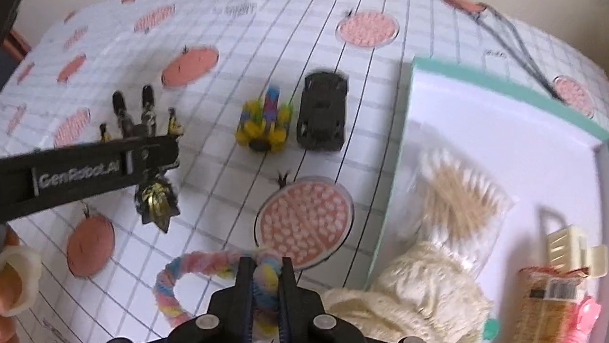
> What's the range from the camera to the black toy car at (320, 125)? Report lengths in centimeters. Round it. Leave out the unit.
19
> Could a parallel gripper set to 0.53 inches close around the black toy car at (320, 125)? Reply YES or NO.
NO.
